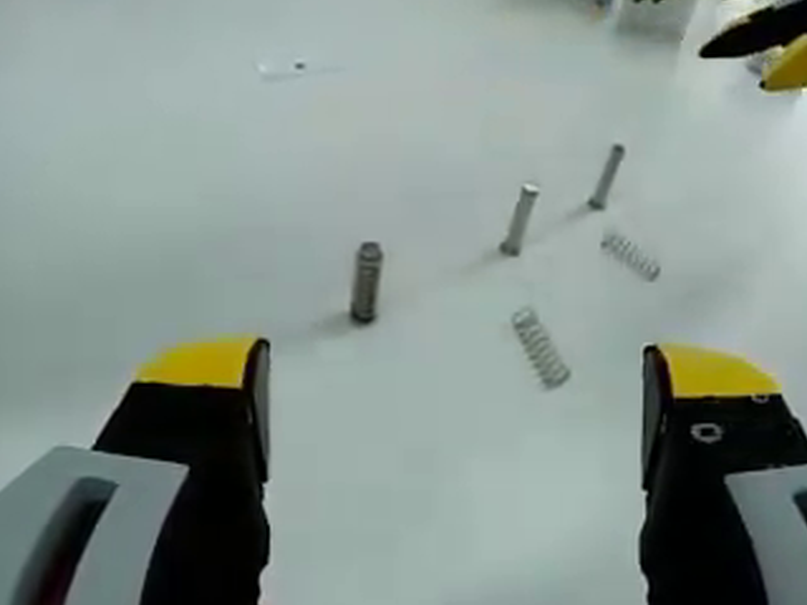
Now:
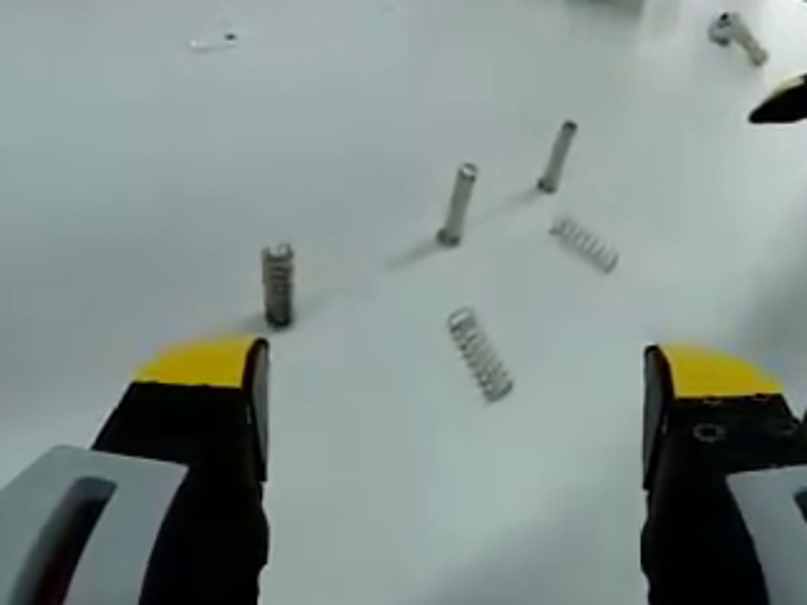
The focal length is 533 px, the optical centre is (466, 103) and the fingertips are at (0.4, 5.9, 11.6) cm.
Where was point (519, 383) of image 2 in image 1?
[574, 377]
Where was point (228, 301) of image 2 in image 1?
[309, 299]
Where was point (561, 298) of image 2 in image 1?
[610, 304]
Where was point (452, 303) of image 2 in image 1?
[515, 303]
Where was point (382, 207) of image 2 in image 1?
[445, 221]
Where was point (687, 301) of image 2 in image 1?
[722, 309]
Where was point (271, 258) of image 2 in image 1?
[363, 258]
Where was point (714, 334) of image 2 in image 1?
[740, 339]
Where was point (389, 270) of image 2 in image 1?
[456, 277]
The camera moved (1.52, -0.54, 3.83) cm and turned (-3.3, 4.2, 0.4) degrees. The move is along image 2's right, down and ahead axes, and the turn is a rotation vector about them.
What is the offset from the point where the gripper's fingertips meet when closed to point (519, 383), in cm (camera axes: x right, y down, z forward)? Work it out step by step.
In image 1: (574, 377)
Lens distortion: large, but it mostly cancels out here
Without the rotation = (574, 377) rotated by (3.3, -4.2, -0.4) degrees = (533, 336)
Disparity in y = 336 − 383 = -47 px
Pixels from centre = 336 − 103 = 233 px
Depth = (focal length × move down − pixels from centre × move ahead) / disparity = (533 × (-0.54) − 233 × 3.83) / (-47) = (-287.82 − 892.39) / (-47) = -1180.21 / (-47) = 25.1 cm
Right of the camera ≈ 2.8 cm
Down from the camera ≈ 14.7 cm
Offset = (right, down, depth) − fingertips = (2.8, 14.7, 25.1) − (0.4, 5.9, 11.6) = (2.4, 8.8, 13.5) cm
If I closed now, would that point be between the fingertips? no
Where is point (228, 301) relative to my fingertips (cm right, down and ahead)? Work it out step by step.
In image 1: (309, 299)
Lens distortion: too large to triangulate
Estimated depth ≈ 25.6 cm
Right of the camera ≈ -13.0 cm
Down from the camera ≈ 10.8 cm
Offset = (right, down, depth) − fingertips = (-13.0, 10.8, 25.6) − (0.4, 5.9, 11.6) = (-13.4, 4.9, 14.0) cm
If I closed now, would that point be between the fingertips? no
